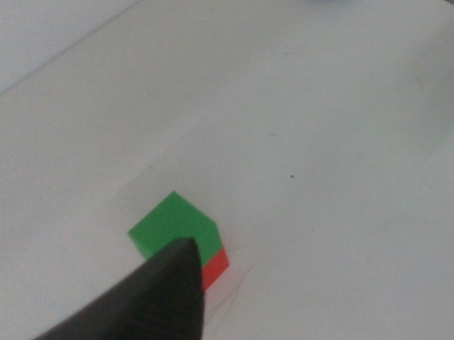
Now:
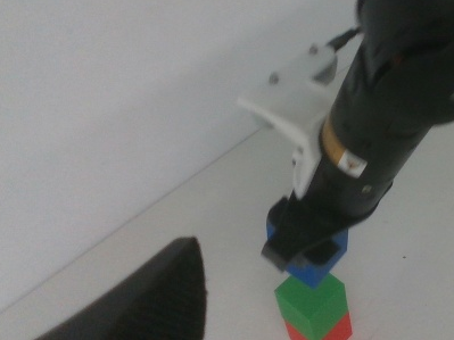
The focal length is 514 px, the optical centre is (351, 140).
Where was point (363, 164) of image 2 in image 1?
moved
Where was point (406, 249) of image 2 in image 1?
[295, 167]
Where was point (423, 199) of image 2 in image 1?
[317, 109]
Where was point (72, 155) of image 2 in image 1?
out of view
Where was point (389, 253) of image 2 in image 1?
[276, 171]
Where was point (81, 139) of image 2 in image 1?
out of view
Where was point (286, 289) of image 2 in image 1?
[142, 230]
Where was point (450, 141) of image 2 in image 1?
[349, 41]
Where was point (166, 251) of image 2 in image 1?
on the gripper
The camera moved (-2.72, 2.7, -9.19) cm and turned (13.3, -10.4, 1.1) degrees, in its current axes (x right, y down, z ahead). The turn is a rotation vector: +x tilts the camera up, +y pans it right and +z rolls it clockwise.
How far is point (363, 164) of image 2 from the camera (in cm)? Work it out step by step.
Same point in image 1: it moved, so can't triangulate
Depth: about 29.8 cm
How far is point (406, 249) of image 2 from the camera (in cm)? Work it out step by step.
Same point in image 1: (295, 167)
Lens distortion: small
Without the rotation = (295, 167) rotated by (-13.3, 10.4, -1.1) degrees = (390, 291)
Shift in y = 291 - 249 = 42 px
Pixels from centre = 291 - 140 = 151 px
Depth = (focal length * move down - pixels from centre * move ahead) / shift = (514 * 2.7 - 151 * (-9.19)) / 42 = (1387.8 - (-1387.69)) / 42 = 2775.49 / 42 = 66.1 cm
